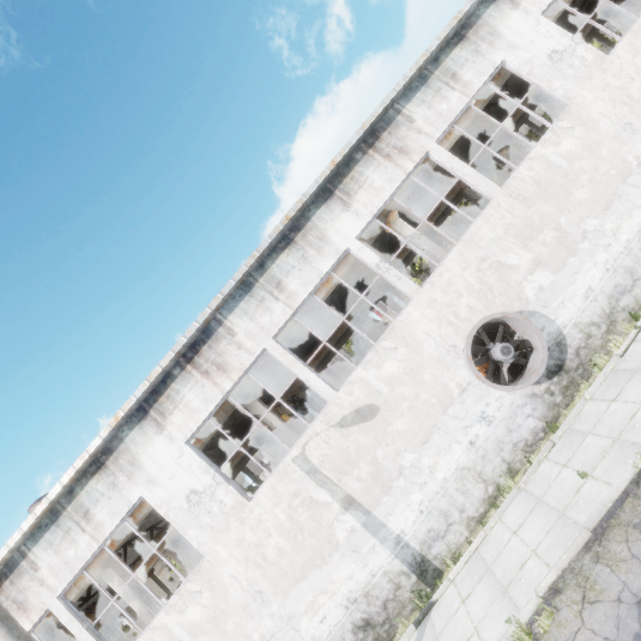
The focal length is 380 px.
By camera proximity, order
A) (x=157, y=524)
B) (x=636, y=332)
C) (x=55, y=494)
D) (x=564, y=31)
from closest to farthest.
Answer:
(x=636, y=332), (x=55, y=494), (x=564, y=31), (x=157, y=524)

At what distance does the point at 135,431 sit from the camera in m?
11.9

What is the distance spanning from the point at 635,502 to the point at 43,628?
62.5 feet

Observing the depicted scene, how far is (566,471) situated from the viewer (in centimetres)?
872

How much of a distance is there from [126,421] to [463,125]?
16467mm

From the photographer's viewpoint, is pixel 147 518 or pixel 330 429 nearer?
pixel 330 429

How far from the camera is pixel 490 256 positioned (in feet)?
38.1

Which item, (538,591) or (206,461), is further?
(206,461)

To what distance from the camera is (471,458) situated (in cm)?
1073

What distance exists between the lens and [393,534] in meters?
10.6

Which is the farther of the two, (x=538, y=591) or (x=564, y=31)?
(x=564, y=31)

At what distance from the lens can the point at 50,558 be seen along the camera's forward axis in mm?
11521

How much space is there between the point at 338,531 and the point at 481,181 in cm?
1144

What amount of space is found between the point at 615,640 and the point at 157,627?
11.3 meters

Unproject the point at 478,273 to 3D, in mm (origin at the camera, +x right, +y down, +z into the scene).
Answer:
(4842, -1415, 11569)

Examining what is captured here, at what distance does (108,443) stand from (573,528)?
12.4 meters

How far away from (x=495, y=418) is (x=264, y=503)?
23.5 feet

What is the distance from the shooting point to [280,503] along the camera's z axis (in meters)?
11.1

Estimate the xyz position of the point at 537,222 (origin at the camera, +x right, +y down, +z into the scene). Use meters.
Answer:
(6.69, -3.01, 11.64)

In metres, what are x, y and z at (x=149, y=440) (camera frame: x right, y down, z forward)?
(-5.20, 3.67, 11.80)

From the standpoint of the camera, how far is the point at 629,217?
1137cm

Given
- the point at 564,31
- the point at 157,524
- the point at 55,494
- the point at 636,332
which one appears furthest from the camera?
the point at 157,524

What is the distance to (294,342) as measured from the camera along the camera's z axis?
2493 cm
